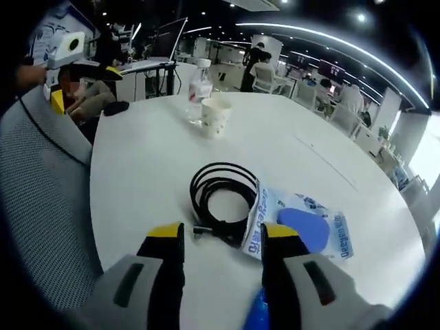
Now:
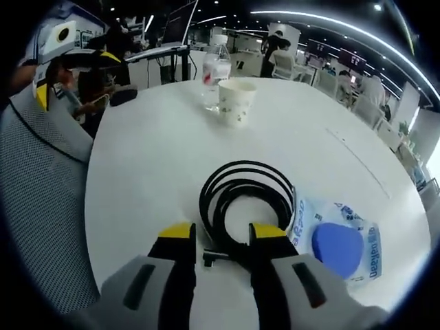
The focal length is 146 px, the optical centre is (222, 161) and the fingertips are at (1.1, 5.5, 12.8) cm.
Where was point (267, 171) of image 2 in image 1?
[239, 170]
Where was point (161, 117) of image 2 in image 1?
[152, 129]
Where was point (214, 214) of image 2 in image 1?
[200, 199]
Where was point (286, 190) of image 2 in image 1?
[254, 184]
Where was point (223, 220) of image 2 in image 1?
[206, 204]
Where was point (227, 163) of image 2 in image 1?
[208, 164]
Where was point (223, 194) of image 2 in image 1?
[206, 187]
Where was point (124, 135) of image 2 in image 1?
[121, 143]
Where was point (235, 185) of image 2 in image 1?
[214, 181]
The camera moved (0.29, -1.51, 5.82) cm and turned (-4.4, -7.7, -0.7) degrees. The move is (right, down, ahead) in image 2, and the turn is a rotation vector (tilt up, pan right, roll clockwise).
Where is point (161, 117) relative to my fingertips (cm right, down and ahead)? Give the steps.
Same point in image 1: (152, 129)
Lens distortion: too large to triangulate
Depth by eye: about 28.9 cm
Right of the camera: about -13.4 cm
Down from the camera: about -9.7 cm
Offset = (right, down, depth) - fingertips = (-13.4, -9.7, 28.9) - (1.1, 5.5, 12.8) = (-14.5, -15.2, 16.1) cm
If I closed now, would that point be between the fingertips? no
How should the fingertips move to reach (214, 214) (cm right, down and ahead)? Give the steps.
Same point in image 1: (200, 199)
Lens distortion: small
Corrected for the turn = (200, 199) rotated by (4.4, 7.7, 0.7) degrees = (220, 187)
Shift in y = 187 - 214 = -27 px
Pixels from centre = 187 - 161 = 26 px
Depth = (focal length * move down - pixels from centre * move ahead) / shift = (146 * (-1.51) - 26 * 5.82) / (-27) = (-220.46 - 151.32) / (-27) = -371.78 / (-27) = 13.8 cm
Right of the camera: about -0.7 cm
Down from the camera: about 5.2 cm
Offset = (right, down, depth) - fingertips = (-0.7, 5.2, 13.8) - (1.1, 5.5, 12.8) = (-1.8, -0.3, 1.0) cm
If I closed now, would that point be between the fingertips? maybe
